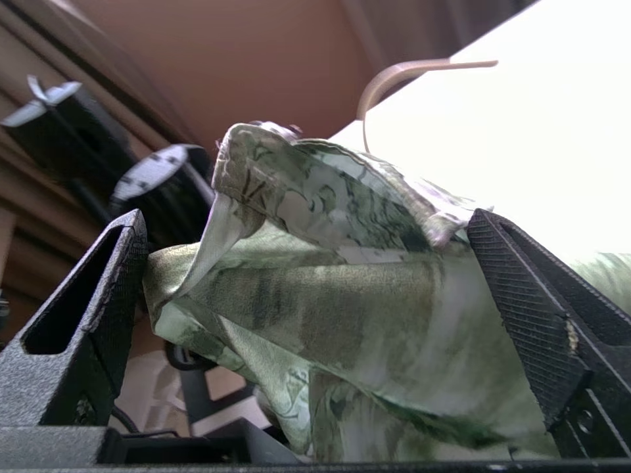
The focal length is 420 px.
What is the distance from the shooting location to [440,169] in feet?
2.304

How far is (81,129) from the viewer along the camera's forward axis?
318 millimetres

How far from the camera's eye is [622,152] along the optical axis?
1.898 feet

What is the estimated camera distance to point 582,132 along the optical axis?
24.45 inches

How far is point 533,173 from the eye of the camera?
2.051 feet

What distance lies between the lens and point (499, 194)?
2.079 feet

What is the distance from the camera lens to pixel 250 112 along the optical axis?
1511 mm
